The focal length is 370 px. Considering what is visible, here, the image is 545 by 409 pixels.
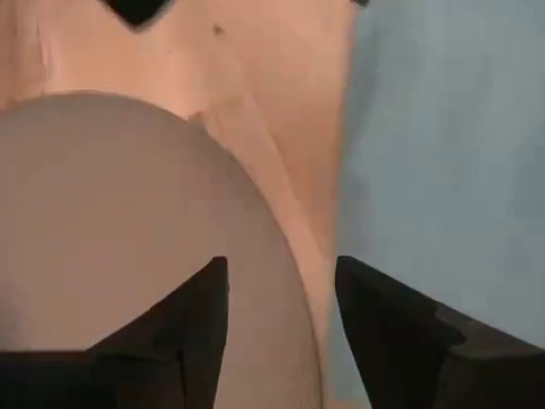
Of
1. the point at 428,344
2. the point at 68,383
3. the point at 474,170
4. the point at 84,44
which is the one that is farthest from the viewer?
the point at 84,44

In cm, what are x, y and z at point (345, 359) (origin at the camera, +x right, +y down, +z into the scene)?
(3.3, 7.0, 16.8)

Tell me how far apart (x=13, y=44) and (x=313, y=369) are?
33.8 centimetres

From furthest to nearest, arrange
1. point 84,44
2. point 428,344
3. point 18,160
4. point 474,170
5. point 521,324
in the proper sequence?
1. point 84,44
2. point 18,160
3. point 474,170
4. point 521,324
5. point 428,344

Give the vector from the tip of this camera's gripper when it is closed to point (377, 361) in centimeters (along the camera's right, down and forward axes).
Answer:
(2.0, 1.5, -2.8)

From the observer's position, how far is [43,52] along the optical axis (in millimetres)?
280

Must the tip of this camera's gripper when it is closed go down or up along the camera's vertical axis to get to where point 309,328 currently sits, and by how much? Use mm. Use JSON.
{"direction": "down", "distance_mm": 39}

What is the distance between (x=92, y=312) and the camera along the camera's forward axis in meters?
0.196

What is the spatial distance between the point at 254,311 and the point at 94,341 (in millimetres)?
90

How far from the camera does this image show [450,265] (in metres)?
0.175

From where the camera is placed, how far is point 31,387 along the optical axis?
0.033m

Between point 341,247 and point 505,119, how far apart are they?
106mm

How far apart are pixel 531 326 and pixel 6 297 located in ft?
0.898

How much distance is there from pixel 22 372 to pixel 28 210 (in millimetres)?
238

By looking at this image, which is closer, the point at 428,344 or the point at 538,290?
the point at 428,344

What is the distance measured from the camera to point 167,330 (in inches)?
2.43

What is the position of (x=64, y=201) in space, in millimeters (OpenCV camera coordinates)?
(-133, -2, 225)

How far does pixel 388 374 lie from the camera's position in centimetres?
7.7

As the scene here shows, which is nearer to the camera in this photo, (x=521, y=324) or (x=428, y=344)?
(x=428, y=344)

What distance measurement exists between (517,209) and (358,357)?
0.132m

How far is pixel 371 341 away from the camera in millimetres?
83

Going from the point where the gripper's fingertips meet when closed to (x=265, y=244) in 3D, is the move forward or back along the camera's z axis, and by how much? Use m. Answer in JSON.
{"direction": "forward", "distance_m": 0.083}

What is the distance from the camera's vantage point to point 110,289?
0.199 m

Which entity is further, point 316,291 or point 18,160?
point 18,160

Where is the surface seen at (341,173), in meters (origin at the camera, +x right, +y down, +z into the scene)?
(0.036, -0.017, 0.200)

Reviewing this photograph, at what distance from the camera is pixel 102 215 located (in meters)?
0.217

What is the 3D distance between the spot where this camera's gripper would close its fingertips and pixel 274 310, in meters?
0.078
